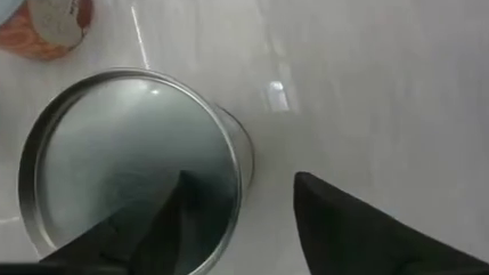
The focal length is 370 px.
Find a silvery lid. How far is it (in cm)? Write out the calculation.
Location: (127, 161)
Edge pixels: (26, 144), (241, 204)
Apparent size = sqrt((241 - 26)^2 + (204 - 144)^2) = 223 px
Actual size: about 6.6 cm
Distance from the camera = focal length * actual size / apparent size = 370 * 6.6 / 223 = 11.0 cm
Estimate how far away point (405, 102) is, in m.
0.184
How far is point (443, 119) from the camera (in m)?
0.181
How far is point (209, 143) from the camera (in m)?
0.101
